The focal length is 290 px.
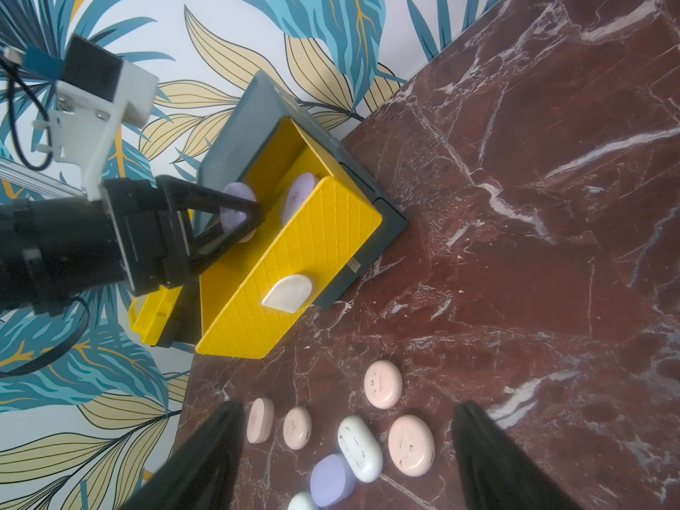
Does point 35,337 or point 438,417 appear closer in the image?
point 438,417

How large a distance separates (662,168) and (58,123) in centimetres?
45.9

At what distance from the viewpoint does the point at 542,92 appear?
34.0 cm

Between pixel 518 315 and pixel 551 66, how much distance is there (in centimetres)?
29.2

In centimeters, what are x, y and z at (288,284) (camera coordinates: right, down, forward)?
(-4.4, 2.3, 24.9)

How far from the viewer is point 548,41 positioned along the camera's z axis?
1.176 feet

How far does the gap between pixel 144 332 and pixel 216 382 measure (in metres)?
0.179

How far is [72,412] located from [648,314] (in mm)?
952

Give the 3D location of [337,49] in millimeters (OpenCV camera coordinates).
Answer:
(-5, -359, 530)

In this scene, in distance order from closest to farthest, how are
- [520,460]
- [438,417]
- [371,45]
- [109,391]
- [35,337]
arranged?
[520,460], [438,417], [371,45], [35,337], [109,391]

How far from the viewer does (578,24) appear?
33.7cm

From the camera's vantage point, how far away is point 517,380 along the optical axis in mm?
261

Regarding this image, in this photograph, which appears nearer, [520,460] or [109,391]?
[520,460]

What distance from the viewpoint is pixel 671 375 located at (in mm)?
200

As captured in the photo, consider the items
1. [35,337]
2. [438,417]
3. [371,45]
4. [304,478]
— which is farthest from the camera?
[35,337]

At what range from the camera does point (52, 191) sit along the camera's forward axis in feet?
2.421

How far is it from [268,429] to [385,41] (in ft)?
2.163

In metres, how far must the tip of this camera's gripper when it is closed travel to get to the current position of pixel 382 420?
0.284

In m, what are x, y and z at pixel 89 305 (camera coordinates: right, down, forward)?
(-0.616, 0.115, 0.718)

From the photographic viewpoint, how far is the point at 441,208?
38.4cm

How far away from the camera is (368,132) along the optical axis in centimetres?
57.5

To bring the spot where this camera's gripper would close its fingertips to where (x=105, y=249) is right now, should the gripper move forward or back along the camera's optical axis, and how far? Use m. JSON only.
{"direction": "forward", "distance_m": 0.081}

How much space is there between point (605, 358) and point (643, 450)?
57 mm

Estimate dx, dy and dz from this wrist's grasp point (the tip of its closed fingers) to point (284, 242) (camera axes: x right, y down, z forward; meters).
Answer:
(-0.046, -0.058, 0.133)

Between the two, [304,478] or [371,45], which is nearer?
[304,478]

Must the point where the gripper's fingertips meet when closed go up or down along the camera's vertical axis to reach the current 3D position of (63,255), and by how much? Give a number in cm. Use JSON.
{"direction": "up", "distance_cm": 4.9}

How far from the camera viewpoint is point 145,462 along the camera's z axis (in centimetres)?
68.6
